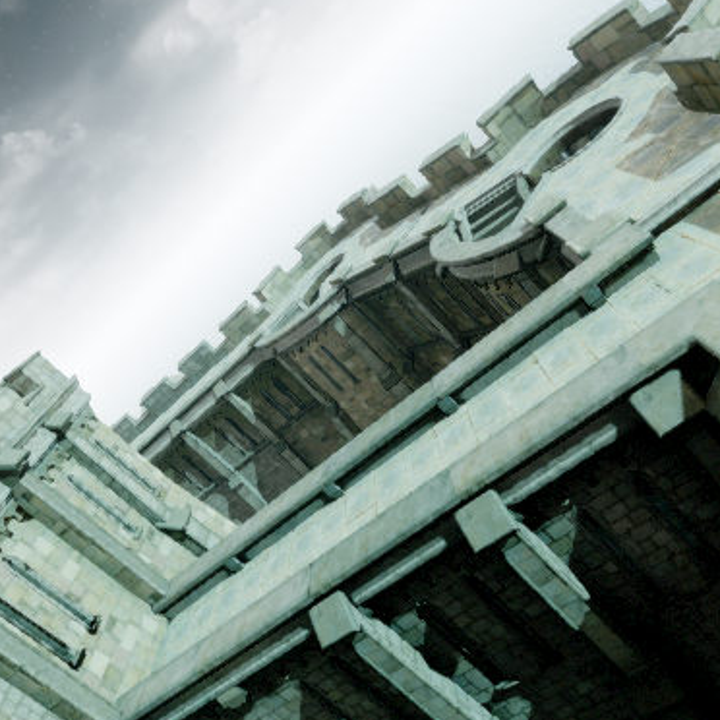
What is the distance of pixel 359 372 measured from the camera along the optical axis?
29426 mm

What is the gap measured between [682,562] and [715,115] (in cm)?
913

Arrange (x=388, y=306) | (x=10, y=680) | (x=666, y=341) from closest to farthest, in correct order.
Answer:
1. (x=666, y=341)
2. (x=10, y=680)
3. (x=388, y=306)

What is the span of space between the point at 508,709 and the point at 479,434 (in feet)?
17.7

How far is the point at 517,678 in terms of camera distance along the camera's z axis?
468 inches

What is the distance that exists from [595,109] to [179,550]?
1829 cm

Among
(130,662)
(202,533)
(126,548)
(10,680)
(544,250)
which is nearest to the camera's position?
(10,680)

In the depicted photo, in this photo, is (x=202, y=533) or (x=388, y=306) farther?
(x=388, y=306)

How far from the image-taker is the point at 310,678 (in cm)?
1197

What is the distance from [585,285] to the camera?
1197cm

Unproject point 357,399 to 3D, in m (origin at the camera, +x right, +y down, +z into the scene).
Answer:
(-0.30, 1.98, 30.40)

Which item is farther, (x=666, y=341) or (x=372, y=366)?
(x=372, y=366)

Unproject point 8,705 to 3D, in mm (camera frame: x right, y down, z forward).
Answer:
(-6644, 6534, 10956)

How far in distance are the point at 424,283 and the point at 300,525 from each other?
1318 centimetres

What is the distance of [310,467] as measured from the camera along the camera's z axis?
34.1m

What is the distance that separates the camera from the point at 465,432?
1220cm

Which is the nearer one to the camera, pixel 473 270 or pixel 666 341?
pixel 666 341

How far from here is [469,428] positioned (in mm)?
12205

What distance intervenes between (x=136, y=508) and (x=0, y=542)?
172 inches

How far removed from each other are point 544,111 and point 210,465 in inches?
954

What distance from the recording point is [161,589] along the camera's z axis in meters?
15.2

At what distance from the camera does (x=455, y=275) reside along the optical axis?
20.0 m

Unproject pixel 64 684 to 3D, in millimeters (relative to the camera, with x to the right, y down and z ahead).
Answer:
(-5827, 6391, 11548)
